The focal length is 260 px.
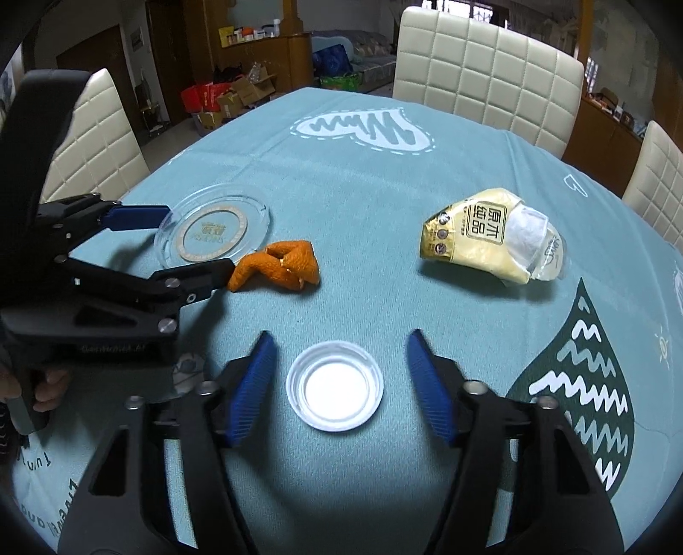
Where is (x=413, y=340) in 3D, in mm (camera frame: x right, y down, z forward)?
(32, 30, 111)

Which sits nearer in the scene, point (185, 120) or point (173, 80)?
point (173, 80)

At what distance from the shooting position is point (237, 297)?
0.14 metres

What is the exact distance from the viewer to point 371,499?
80 millimetres

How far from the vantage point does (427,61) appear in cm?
37.8

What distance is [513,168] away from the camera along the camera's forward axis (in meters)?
0.23

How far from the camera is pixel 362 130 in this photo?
0.881 feet

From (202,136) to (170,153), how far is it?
364mm

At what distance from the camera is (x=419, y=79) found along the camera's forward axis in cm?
41.3

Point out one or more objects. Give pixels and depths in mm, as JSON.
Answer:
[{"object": "white cap", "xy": [334, 392], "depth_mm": 107}]

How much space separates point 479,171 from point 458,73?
34.5 centimetres

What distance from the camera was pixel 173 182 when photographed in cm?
22.2

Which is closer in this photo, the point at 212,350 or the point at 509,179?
the point at 212,350

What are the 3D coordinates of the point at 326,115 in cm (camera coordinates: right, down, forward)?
(-1.9, -20.9, 30.3)

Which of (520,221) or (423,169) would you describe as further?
(423,169)

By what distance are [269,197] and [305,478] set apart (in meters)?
0.19

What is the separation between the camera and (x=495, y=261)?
0.12m

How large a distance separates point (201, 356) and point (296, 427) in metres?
0.06
